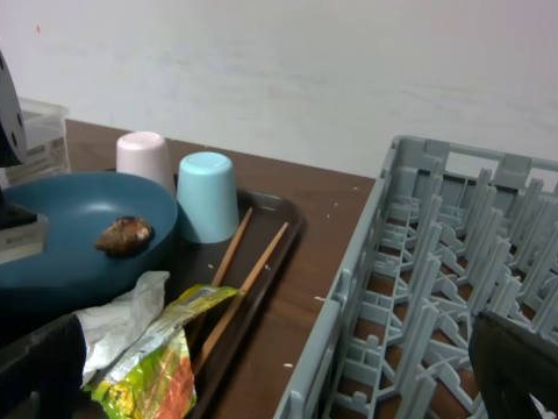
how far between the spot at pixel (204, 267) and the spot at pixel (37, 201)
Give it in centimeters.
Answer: Approx. 20 centimeters.
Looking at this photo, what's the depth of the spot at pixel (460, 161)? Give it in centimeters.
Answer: Approx. 54 centimeters.
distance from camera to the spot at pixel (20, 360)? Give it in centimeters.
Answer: Approx. 7 centimeters.
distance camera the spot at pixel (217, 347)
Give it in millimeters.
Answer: Approx. 299 millimeters.
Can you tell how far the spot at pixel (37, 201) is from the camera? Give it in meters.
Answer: Approx. 0.41 meters.
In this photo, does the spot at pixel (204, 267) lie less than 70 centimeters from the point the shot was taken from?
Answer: Yes.
